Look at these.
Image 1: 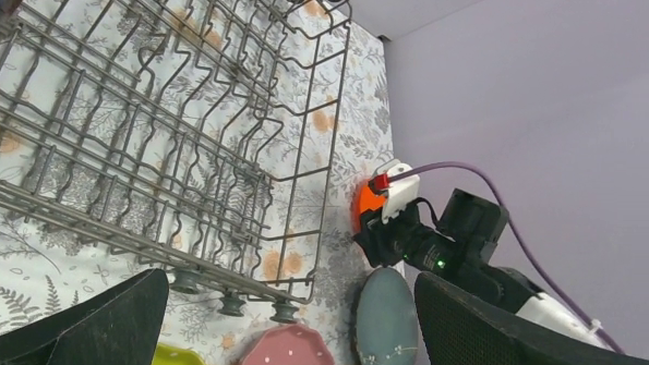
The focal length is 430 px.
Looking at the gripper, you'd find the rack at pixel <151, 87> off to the left in this shot.
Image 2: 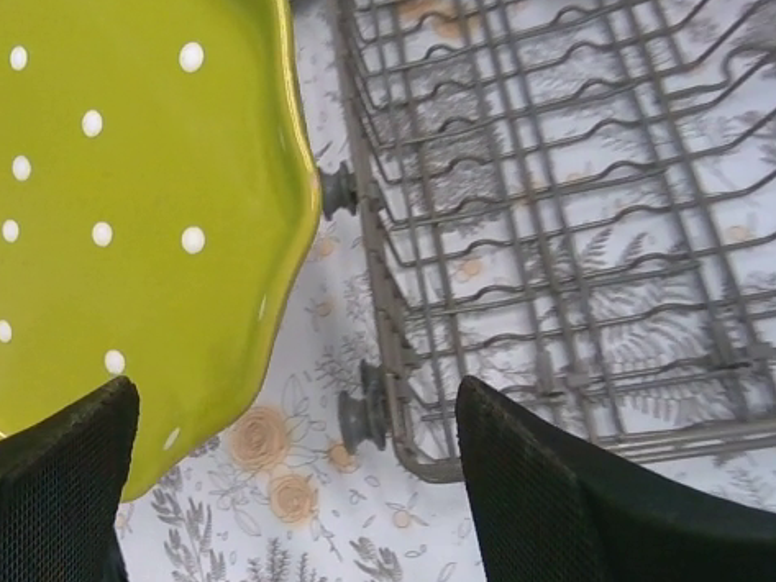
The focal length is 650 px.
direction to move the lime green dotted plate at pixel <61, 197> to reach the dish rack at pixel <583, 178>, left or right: right
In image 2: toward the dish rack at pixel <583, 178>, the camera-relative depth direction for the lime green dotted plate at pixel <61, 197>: farther
